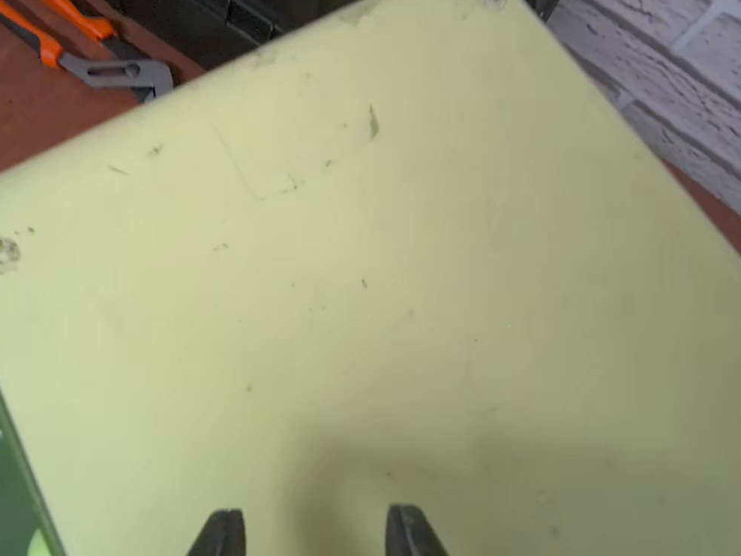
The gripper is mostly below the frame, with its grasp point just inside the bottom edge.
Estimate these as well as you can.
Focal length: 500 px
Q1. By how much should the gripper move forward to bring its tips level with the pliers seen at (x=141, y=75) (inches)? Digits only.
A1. 14.2

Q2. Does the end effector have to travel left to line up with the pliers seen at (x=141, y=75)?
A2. Yes

